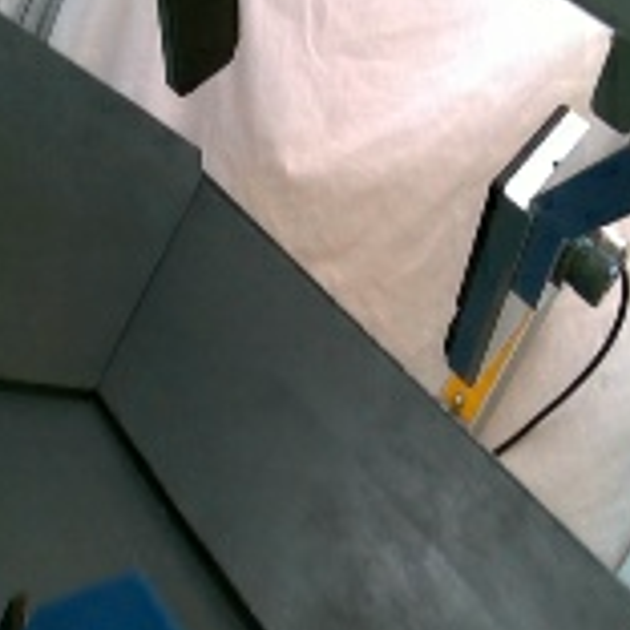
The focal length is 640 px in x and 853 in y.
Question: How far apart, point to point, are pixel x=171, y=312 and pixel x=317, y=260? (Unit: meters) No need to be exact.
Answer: Going straight from pixel x=171, y=312 to pixel x=317, y=260 covers 0.18 m.

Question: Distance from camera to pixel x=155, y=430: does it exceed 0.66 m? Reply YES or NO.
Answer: NO

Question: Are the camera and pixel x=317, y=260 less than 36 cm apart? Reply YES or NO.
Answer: NO

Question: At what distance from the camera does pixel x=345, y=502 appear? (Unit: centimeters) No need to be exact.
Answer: Pixel x=345, y=502 appears at a camera distance of 46 cm.

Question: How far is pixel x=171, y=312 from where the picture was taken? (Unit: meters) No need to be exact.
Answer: The distance from the camera to pixel x=171, y=312 is 0.54 m.

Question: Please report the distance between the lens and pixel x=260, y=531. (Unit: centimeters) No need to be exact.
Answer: Seen from the camera, pixel x=260, y=531 lies at a depth of 44 cm.

